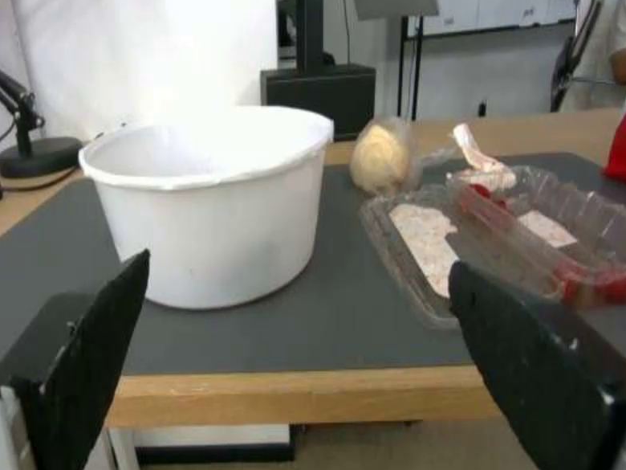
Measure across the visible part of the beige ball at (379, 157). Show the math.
Physical size: about 7.7 cm
Endpoints: (350, 161), (411, 153)
Size in the image = sqrt((411 - 350)^2 + (161 - 153)^2) = 62 px
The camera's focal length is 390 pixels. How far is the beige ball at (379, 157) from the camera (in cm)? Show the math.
Depth = focal length * physical size / size in the image = 390 * 7.7 / 62 = 48.4 cm
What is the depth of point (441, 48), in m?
2.85
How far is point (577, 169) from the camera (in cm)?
54.2
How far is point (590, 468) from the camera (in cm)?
8.0
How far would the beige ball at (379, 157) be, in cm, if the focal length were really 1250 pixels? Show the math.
Depth = focal length * physical size / size in the image = 1250 * 7.7 / 62 = 155.2 cm
